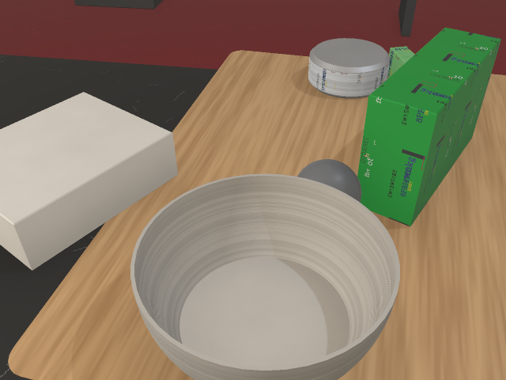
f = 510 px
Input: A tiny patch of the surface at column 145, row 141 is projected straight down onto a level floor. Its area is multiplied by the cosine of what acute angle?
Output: 0°
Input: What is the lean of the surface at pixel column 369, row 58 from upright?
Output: 90°
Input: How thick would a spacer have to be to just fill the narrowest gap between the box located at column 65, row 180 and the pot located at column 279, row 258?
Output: 8cm
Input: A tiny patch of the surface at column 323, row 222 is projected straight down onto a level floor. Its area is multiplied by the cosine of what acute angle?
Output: 73°
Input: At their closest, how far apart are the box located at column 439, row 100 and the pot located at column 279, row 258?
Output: 6cm
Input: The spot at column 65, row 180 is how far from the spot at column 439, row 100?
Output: 26cm
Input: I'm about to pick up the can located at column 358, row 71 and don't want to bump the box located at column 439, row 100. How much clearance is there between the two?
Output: 7cm
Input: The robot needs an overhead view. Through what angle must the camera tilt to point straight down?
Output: 52°
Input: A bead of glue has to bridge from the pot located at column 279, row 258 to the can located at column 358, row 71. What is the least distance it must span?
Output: 22cm
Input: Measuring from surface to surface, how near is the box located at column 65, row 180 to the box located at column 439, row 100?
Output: 15cm
